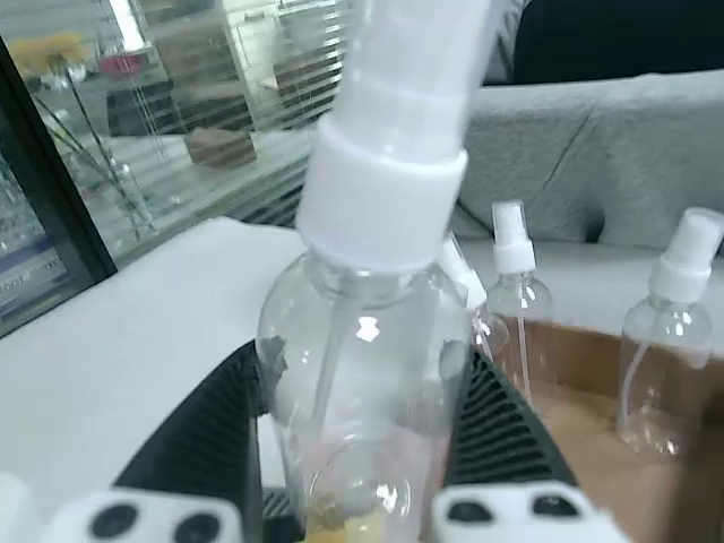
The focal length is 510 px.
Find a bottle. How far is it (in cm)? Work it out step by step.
Position in the image: (518, 296)
Edges: (494, 312), (552, 304)
Apparent size = sqrt((552 - 494)**2 + (312 - 304)**2) = 59 px
True size ~ 3.9 cm
Depth = focal length * true size / apparent size = 510 * 3.9 / 59 = 33.7 cm
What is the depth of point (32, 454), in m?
0.383
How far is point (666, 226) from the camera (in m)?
0.409
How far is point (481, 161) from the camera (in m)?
0.431
